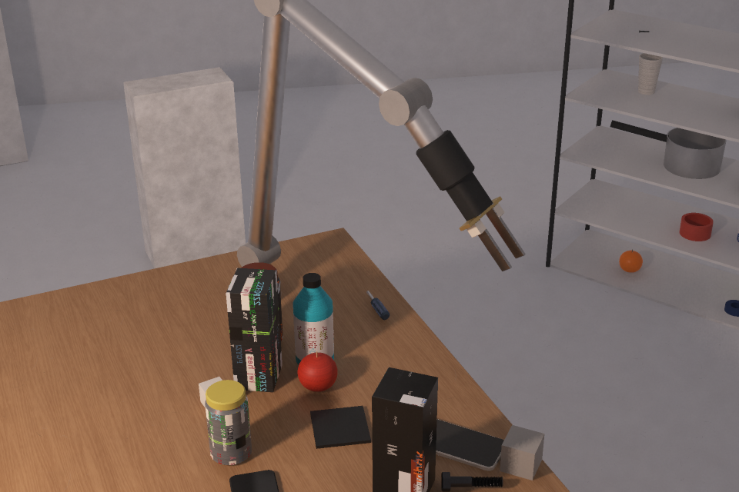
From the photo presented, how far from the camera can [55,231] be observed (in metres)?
3.713

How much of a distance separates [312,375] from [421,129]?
454 mm

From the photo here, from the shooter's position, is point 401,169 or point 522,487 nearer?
point 522,487

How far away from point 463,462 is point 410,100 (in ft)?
1.815

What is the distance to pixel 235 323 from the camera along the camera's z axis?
1.724 metres

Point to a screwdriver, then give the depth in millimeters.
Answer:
[379,307], 1976 millimeters

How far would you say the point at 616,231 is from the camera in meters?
3.274

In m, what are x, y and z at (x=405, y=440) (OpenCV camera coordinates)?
(0.050, 0.271, 1.487)

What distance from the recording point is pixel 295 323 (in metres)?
1.813

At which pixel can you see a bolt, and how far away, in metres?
(468, 481), 1.572 metres

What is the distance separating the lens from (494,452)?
5.384 ft

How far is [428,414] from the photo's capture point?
4.870ft

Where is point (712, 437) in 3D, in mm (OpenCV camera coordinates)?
(881, 491, 2748)

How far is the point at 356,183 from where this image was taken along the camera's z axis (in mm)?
4013

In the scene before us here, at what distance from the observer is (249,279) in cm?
172.9

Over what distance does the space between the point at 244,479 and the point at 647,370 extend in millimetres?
1703

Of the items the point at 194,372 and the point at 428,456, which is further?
the point at 194,372

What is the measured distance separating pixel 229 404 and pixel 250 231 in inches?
18.09

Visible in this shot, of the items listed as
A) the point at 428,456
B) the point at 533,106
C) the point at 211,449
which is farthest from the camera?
the point at 533,106
